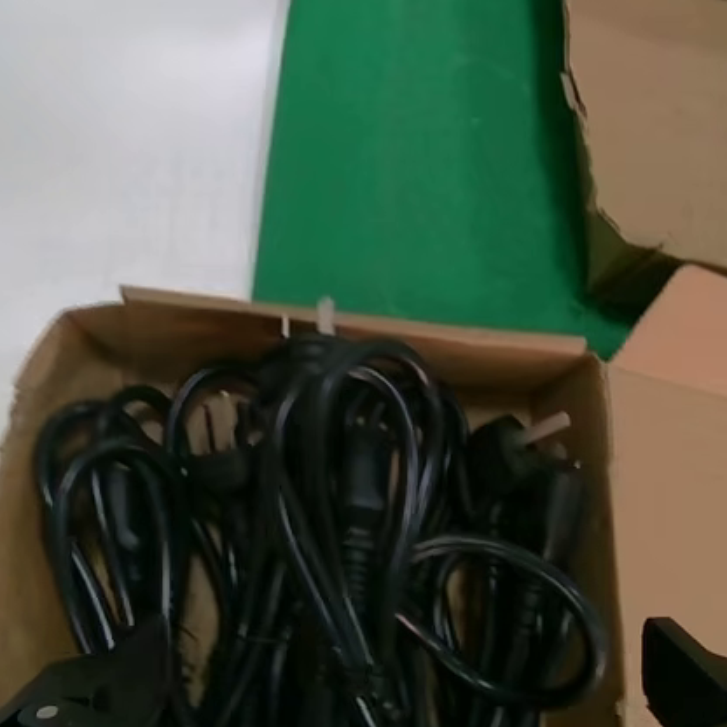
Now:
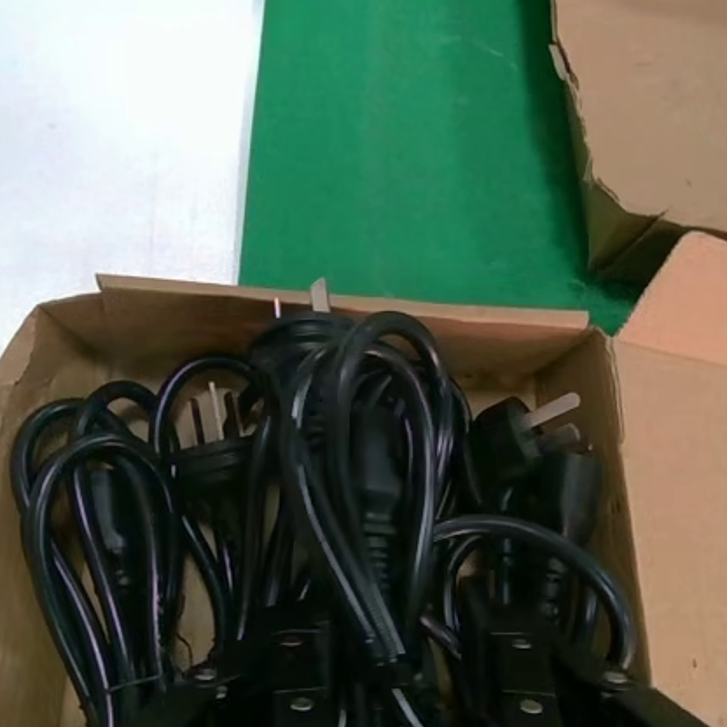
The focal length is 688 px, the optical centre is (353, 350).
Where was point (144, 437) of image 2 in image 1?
[158, 440]
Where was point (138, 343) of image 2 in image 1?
[156, 348]
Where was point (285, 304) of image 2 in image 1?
[293, 322]
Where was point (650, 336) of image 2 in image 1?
[644, 363]
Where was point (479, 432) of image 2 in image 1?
[474, 447]
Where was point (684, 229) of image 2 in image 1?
[679, 262]
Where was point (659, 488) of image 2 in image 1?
[643, 509]
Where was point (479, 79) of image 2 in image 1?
[491, 100]
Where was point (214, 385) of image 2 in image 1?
[225, 393]
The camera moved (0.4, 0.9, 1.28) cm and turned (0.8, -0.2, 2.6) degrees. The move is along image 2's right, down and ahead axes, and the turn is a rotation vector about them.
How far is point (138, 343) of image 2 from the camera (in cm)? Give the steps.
Same point in image 1: (156, 348)
Lens distortion: small
Without the rotation = (156, 348) rotated by (-0.8, 0.2, -2.6) degrees = (159, 366)
Shift in y = 366 - 343 = 23 px
Pixels from centre = 366 - 350 = 16 px
Depth = (focal length * move down - pixels from centre * move ahead) / shift = (688 * 0.9 - 16 * 1.28) / 23 = (619.2 - 20.48) / 23 = 598.72 / 23 = 26.0 cm
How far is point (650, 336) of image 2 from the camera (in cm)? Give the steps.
Same point in image 1: (644, 363)
Lens distortion: small
Without the rotation = (644, 363) rotated by (-0.8, 0.2, -2.6) degrees = (647, 359)
Shift in y = 359 - 336 = 23 px
Pixels from centre = 359 - 350 = 9 px
Depth = (focal length * move down - pixels from centre * move ahead) / shift = (688 * 0.9 - 9 * 1.28) / 23 = (619.2 - 11.52) / 23 = 607.68 / 23 = 26.4 cm
